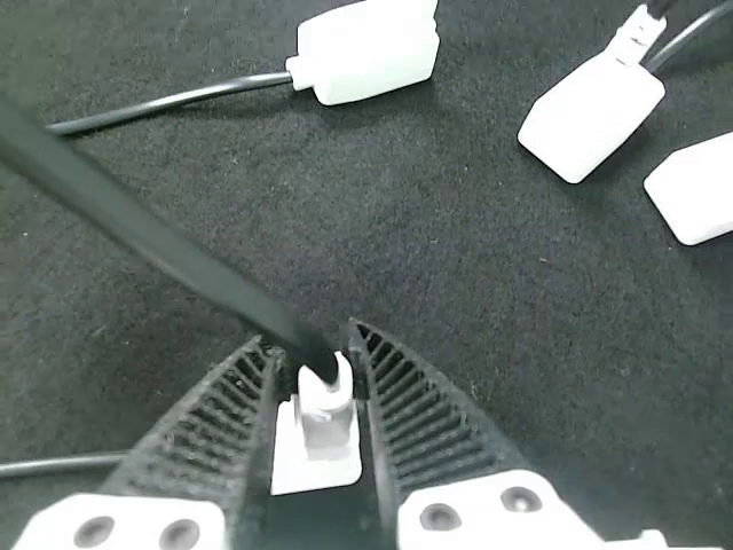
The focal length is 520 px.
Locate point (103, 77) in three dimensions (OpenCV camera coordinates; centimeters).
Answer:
(-9.9, -7.4, 20.3)

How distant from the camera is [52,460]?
0.151m

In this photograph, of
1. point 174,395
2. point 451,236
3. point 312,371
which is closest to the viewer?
point 312,371

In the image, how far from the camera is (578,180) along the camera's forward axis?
0.189 meters

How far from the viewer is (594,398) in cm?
16.2

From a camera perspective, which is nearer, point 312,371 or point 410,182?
point 312,371

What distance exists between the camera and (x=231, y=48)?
0.688ft

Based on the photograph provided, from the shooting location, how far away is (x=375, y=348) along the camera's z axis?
0.389 feet

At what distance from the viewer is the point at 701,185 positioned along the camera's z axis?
6.74 inches

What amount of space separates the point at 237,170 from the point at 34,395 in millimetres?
97

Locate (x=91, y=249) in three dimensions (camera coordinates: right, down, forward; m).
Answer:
(-0.090, -0.006, 0.176)

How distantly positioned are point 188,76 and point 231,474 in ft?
0.557

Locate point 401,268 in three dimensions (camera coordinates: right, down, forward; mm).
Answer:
(14, 1, 177)

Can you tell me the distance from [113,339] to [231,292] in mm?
111

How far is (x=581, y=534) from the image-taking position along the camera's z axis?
7.3cm

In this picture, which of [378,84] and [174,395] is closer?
[174,395]

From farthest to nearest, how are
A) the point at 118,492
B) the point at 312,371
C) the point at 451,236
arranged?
1. the point at 451,236
2. the point at 312,371
3. the point at 118,492

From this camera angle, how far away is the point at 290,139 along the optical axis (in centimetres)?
19.5

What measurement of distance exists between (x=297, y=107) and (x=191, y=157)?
44 millimetres

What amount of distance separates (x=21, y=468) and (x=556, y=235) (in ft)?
0.599

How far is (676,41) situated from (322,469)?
210 millimetres

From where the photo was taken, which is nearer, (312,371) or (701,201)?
(312,371)

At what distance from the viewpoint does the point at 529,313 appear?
0.172 meters
